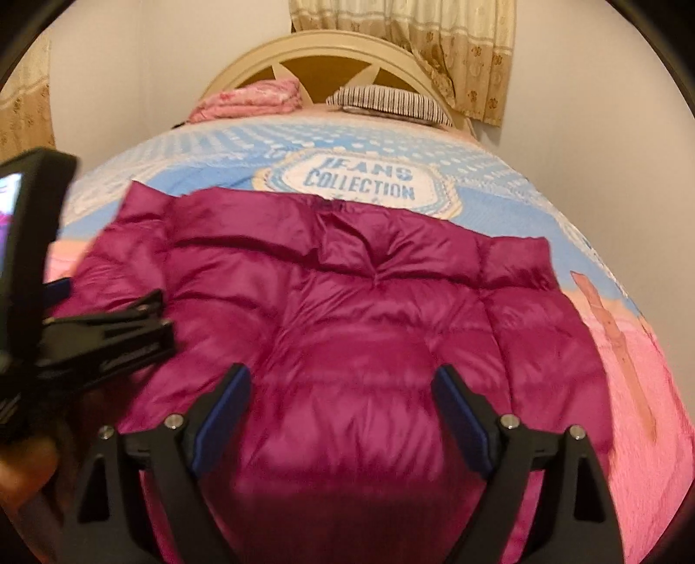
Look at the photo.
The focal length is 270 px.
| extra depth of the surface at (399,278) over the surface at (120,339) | 9.7 cm |
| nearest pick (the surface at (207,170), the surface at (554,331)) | the surface at (554,331) |
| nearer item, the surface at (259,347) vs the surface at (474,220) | the surface at (259,347) |
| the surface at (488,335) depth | 14.7 cm |
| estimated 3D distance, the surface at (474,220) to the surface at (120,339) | 41.1 cm |
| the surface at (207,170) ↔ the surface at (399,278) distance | 42.7 cm |
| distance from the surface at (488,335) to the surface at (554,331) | 6.8 cm |
